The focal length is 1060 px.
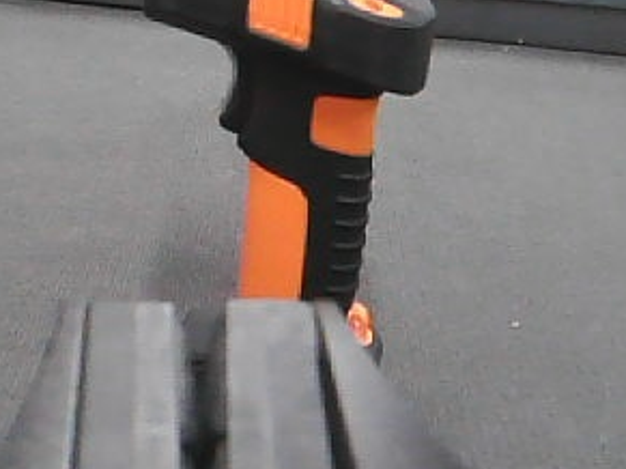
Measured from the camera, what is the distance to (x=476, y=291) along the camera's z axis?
517mm

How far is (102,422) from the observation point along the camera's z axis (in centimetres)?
9.5

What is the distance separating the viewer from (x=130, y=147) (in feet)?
2.064

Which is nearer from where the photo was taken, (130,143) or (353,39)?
(353,39)

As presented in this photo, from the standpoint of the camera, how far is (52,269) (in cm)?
48.9

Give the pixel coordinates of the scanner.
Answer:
[293, 31]

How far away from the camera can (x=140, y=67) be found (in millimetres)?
764

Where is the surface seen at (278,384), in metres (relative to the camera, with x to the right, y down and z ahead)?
(-0.003, 0.014, 0.102)

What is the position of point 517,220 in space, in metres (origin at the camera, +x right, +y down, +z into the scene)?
(0.110, -0.009, 0.595)

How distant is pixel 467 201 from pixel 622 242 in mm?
82

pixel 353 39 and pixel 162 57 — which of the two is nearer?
pixel 353 39

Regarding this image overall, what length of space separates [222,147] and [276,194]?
27.6 cm

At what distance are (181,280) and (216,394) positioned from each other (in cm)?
40.0

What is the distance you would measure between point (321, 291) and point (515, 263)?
184 millimetres

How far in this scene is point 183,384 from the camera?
0.100 m

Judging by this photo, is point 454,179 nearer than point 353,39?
No

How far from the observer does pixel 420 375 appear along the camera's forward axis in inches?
17.60

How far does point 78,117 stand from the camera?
66.2 centimetres
